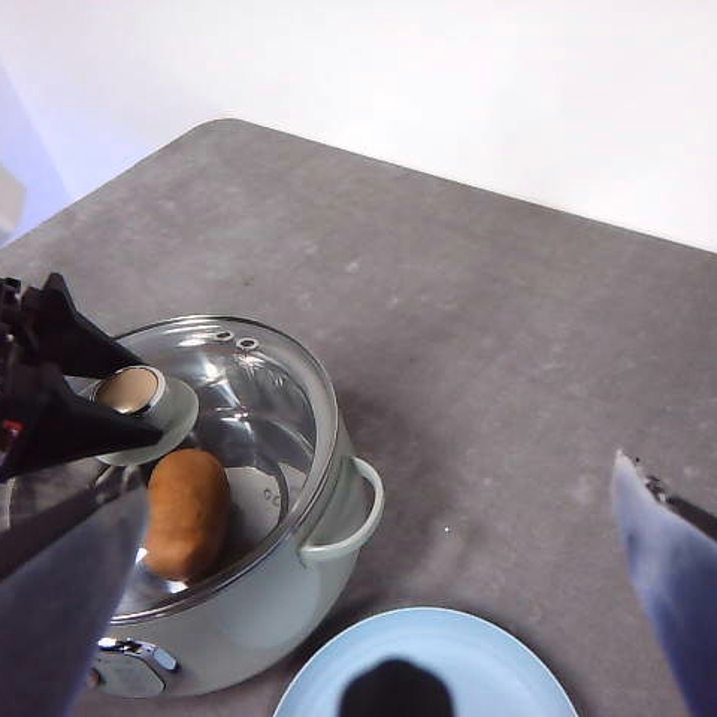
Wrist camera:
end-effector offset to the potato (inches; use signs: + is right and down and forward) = -5, 7, 11
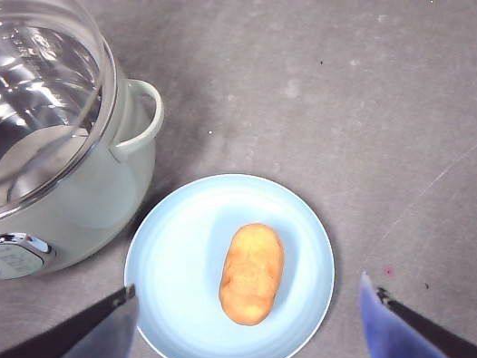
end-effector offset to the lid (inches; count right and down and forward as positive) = -9, -3, 13
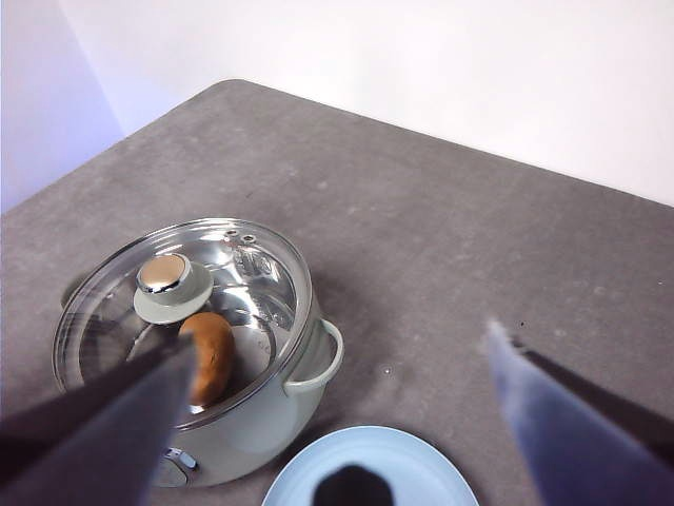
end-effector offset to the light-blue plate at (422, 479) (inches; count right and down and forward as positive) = 3, 11, 9
